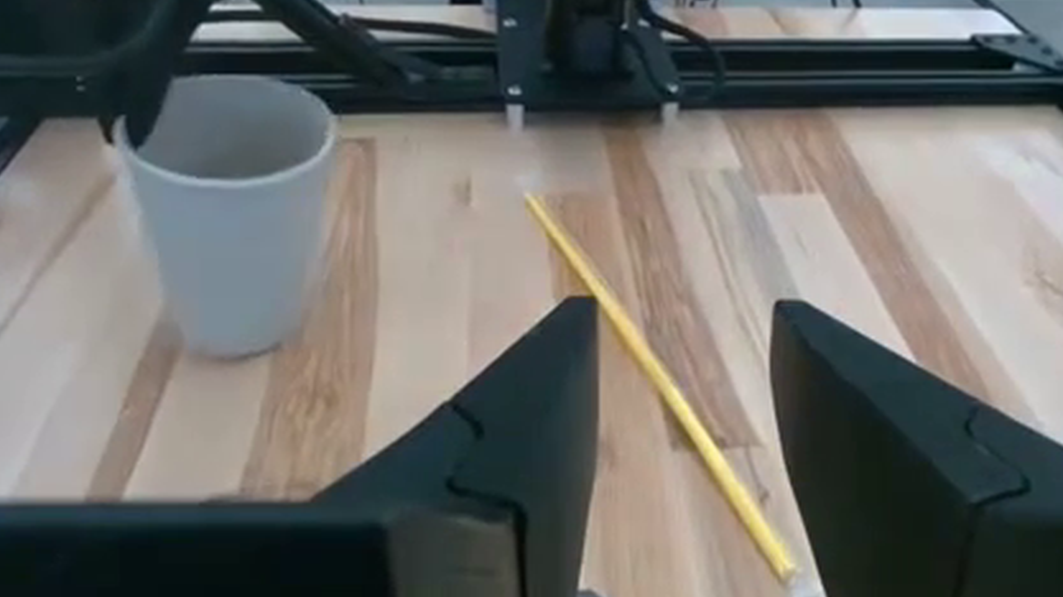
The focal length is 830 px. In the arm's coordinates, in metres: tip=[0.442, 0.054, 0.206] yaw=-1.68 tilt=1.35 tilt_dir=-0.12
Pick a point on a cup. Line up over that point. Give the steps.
Cup: pixel (240, 225)
Where the gripper would land: below the image
Error right in the image ≈ -0.157 m
Error up in the image ≈ 0.197 m
Image right, in the arm's axes = (cos(yaw), sin(yaw)) = (cos(-1.68), sin(-1.68)) = (-0.109, -0.994)
Image up, in the arm's axes = (-sin(yaw), cos(yaw)) = (0.994, -0.109)
Move = error right × image right + error up × image up = -0.157 × (-0.109, -0.994) + 0.197 × (0.994, -0.109) = (0.213, 0.135) m
Goal = tip + move = (0.442, 0.054) + (0.213, 0.135) = (0.655, 0.189) m
Length of the move = √(0.213² + 0.135²) = 0.252 m
Lined up to begin with (within 0.02 m)? 0.252 ≥ 0.02, so no
